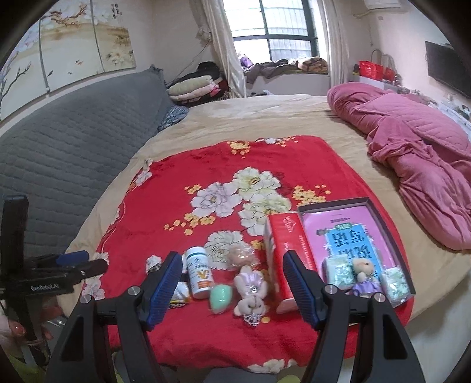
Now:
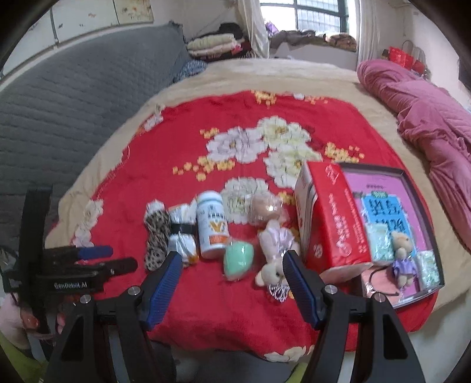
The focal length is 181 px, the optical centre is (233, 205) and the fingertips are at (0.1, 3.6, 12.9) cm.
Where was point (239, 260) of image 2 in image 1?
[220, 298]
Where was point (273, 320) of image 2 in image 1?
[251, 339]
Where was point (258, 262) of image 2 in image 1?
[235, 298]
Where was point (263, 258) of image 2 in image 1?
[239, 295]
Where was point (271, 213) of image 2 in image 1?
[243, 261]
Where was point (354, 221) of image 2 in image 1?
[306, 261]
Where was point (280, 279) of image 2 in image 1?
[251, 309]
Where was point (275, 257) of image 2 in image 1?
[247, 293]
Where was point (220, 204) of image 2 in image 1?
[204, 256]
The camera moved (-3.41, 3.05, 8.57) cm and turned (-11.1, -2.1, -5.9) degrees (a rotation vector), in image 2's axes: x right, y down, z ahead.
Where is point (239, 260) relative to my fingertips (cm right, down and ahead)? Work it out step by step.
In image 1: (220, 298)
Lens distortion: too large to triangulate
Depth ≈ 23.4 cm
Right of the camera ≈ 0.8 cm
Down from the camera ≈ 7.3 cm
Offset = (right, down, depth) − fingertips = (0.8, 7.3, 23.4) − (0.1, 3.6, 12.9) = (0.7, 3.7, 10.5) cm
If I closed now, would that point be between the fingertips? no
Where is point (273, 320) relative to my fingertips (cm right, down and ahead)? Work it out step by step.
In image 1: (251, 339)
Lens distortion: too large to triangulate
Depth ≈ 20.1 cm
Right of the camera ≈ 5.3 cm
Down from the camera ≈ 15.1 cm
Offset = (right, down, depth) − fingertips = (5.3, 15.1, 20.1) − (0.1, 3.6, 12.9) = (5.2, 11.5, 7.2) cm
If I closed now, would that point be between the fingertips? no
